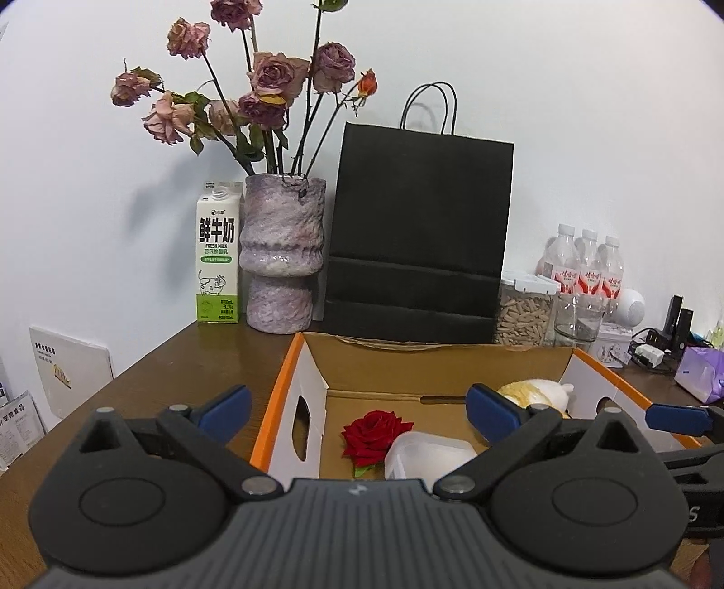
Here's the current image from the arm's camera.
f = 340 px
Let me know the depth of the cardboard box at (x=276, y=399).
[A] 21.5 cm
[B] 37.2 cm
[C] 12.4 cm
A
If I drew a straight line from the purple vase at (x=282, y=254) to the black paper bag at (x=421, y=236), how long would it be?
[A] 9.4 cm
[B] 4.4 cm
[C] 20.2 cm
C
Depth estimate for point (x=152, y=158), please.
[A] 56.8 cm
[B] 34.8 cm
A
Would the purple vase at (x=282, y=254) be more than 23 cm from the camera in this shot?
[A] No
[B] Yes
B
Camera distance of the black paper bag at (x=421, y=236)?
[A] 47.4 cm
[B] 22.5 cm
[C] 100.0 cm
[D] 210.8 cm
A
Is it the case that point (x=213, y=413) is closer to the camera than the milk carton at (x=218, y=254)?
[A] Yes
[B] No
A
